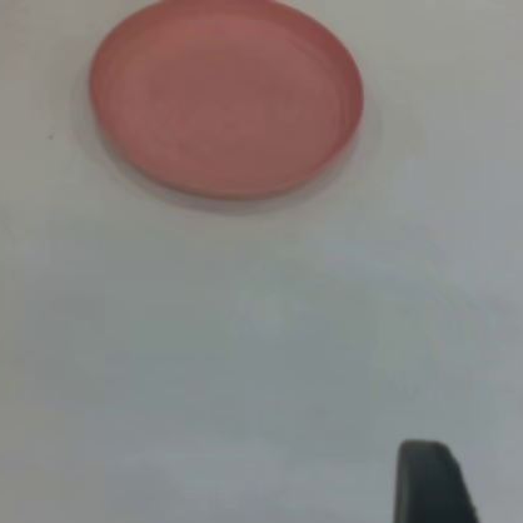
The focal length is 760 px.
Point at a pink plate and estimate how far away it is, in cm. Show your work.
Pixel: (225, 99)
Opposite edges: (91, 100), (362, 100)
Apparent size = 362 − 91 = 271 px
True size ≈ 20.0 cm
Depth = focal length × true size ÷ apparent size = 760 × 20.0 ÷ 271 = 56.1 cm
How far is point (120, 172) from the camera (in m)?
0.538
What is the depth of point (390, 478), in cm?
44.1
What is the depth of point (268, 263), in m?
0.509
